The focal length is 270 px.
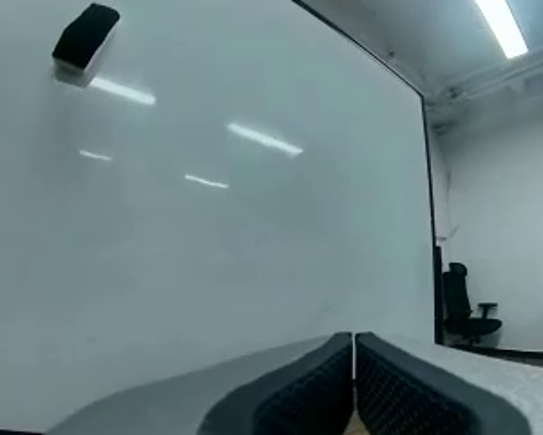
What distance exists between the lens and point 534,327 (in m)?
2.057

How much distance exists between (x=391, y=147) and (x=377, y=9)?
2268 millimetres

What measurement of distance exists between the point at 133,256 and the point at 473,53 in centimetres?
344.0

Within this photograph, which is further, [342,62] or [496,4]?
[496,4]

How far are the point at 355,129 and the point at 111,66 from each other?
1.784ft

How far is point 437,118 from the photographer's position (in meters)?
3.267

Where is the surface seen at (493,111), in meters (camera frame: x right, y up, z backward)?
(2.932, 1.462, -2.744)

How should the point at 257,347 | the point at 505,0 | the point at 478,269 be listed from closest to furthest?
the point at 257,347 → the point at 505,0 → the point at 478,269

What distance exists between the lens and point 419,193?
30.36 inches

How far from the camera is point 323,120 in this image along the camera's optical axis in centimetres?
60.5

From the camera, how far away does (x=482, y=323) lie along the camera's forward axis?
7.916ft

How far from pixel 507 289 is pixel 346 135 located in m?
3.303

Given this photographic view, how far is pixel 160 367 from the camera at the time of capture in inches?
15.32

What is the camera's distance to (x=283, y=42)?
574 mm

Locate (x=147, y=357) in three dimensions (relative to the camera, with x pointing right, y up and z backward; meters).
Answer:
(-0.186, -0.200, -0.382)

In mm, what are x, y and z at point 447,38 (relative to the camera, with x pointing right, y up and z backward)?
(1723, 1883, -2096)

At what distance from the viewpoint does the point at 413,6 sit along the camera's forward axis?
1.898 meters

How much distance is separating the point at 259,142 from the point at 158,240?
24.9 centimetres

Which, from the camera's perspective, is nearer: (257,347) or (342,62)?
(257,347)

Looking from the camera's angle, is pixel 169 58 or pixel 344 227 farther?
pixel 344 227

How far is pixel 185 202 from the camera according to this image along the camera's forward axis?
1.440 feet

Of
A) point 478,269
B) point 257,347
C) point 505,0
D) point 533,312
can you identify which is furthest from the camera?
point 478,269

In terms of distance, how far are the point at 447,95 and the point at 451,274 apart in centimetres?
217.6
